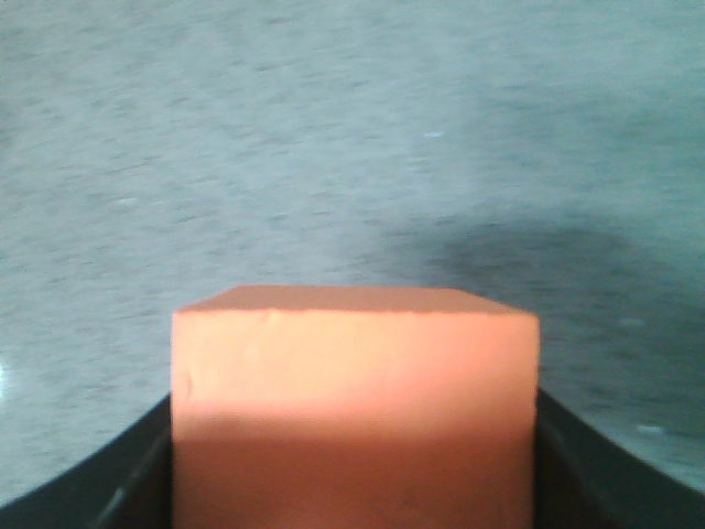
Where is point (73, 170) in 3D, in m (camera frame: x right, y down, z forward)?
(-0.134, -0.040, 0.267)

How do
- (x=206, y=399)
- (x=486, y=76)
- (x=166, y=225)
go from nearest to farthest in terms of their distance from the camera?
(x=206, y=399) < (x=486, y=76) < (x=166, y=225)

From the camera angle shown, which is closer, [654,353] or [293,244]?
[654,353]

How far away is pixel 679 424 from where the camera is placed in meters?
0.199

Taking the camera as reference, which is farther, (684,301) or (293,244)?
(293,244)

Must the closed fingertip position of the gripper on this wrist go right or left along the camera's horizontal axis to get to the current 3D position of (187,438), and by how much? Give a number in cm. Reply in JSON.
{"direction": "left", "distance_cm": 2.7}

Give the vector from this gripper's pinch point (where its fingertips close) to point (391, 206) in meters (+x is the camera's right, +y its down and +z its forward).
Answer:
(0.015, -0.051, 0.115)

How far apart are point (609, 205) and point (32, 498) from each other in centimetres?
20.9

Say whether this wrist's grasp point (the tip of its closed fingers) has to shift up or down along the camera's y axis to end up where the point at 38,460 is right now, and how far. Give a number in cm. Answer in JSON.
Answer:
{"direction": "down", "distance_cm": 6.3}

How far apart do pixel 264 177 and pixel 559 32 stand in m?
0.139

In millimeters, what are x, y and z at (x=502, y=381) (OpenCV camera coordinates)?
(24, 20, 85)

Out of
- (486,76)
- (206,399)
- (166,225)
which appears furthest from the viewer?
(166,225)

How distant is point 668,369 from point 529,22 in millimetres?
148

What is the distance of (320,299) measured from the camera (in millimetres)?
103

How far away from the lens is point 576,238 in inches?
8.45

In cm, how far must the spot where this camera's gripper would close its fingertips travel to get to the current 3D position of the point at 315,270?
12.2

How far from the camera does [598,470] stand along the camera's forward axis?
72mm

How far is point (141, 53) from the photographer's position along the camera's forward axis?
0.877ft

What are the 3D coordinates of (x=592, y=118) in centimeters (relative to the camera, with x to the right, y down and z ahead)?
(9.8, -5.3, 21.9)

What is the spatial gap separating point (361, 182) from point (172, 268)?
0.312 feet

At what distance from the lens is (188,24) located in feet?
0.865

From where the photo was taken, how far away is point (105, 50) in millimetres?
272

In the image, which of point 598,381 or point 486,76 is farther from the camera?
point 486,76

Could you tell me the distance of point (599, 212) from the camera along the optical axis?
214mm

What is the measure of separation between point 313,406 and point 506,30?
20.2cm

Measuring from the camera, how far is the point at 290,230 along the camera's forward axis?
24.0 cm

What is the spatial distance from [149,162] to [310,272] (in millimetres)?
96
